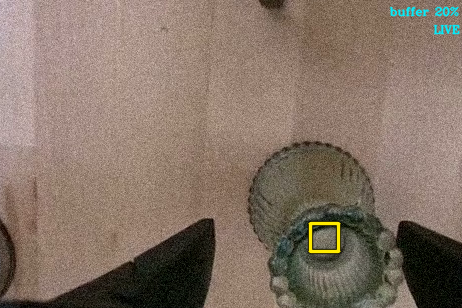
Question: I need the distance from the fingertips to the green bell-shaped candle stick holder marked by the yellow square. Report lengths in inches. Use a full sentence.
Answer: The distance from the fingertips to the green bell-shaped candle stick holder marked by the yellow square is 0.3 inches.

